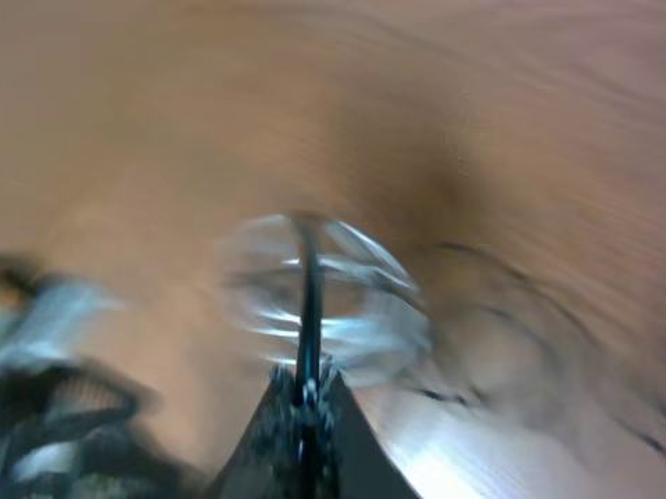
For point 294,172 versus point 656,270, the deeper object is point 294,172.
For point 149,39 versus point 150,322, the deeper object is point 149,39.
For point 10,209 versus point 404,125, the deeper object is point 10,209.
